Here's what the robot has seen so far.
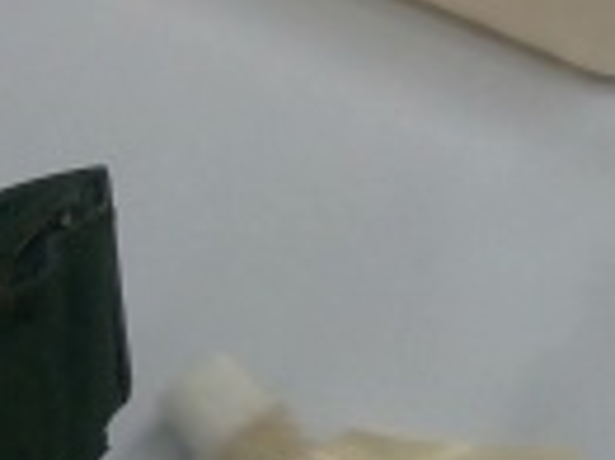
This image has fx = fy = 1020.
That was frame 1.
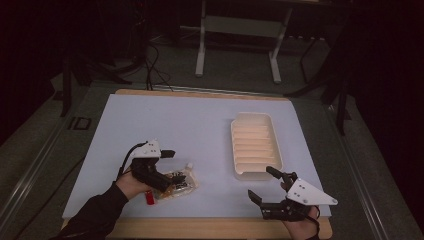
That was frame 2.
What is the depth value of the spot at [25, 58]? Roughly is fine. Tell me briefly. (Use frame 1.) Around 297 mm.
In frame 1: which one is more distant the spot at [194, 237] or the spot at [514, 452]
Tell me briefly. Probably the spot at [194, 237].
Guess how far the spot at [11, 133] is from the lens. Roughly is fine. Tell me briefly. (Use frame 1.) About 278 mm from the camera.
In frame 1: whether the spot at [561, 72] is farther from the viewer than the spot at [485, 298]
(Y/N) Y
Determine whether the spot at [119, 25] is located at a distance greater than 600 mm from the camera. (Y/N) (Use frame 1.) N
